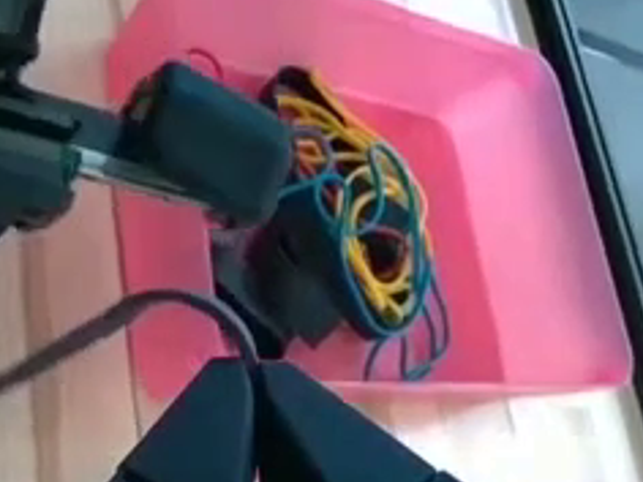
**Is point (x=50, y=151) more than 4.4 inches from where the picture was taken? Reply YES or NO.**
YES

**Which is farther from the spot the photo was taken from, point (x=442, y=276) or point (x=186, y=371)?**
point (x=442, y=276)

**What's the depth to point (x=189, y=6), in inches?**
15.4 inches

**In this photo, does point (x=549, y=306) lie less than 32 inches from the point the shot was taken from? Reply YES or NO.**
YES

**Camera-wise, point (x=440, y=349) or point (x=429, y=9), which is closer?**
point (x=440, y=349)

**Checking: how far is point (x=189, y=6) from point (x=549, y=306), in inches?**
9.7 inches

